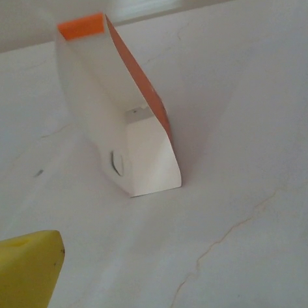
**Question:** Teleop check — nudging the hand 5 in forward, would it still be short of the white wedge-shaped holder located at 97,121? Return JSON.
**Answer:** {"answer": true}

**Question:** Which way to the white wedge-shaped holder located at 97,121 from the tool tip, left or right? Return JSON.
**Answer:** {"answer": "left"}

